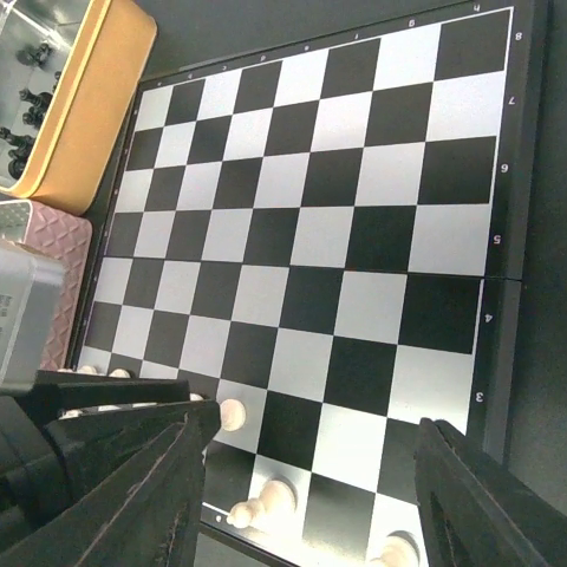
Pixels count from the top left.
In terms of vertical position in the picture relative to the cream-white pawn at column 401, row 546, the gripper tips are further up.
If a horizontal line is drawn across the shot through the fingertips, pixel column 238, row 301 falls above it.
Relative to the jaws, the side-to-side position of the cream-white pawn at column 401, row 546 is 3.8 centimeters to the right.
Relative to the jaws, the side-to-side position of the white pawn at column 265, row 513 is 1.7 centimeters to the left.
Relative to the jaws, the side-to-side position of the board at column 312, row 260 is 0.3 centimeters to the right.
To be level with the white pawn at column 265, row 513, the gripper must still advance 6.3 centimeters.
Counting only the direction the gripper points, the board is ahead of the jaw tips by 14.5 centimeters.
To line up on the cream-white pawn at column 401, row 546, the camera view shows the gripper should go down.
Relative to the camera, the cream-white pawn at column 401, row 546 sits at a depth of 18.0 centimeters.
